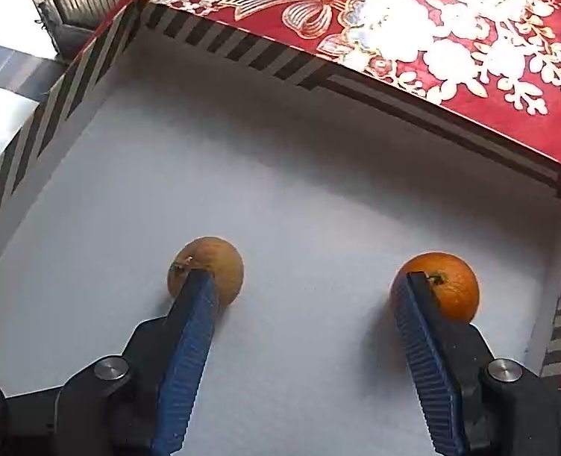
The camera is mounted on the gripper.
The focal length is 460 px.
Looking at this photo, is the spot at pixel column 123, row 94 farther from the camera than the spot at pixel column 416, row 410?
yes
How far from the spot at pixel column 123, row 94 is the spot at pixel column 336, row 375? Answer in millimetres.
around 158 millimeters
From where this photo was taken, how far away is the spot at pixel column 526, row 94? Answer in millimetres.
around 214 millimeters
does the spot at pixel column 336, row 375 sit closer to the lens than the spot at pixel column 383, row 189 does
yes
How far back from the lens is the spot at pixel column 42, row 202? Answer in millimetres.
around 187 millimeters
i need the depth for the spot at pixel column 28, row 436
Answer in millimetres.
around 71 millimeters
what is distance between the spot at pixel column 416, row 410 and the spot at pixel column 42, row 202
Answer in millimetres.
around 179 millimeters
